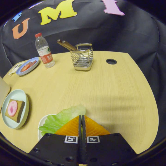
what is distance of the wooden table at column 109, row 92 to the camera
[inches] 8.8
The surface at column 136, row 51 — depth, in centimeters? 50.1
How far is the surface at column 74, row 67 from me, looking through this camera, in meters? 0.314
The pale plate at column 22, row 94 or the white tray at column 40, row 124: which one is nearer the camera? white tray
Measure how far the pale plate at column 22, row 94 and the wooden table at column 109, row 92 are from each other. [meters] 0.334
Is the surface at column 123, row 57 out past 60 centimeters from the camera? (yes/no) no
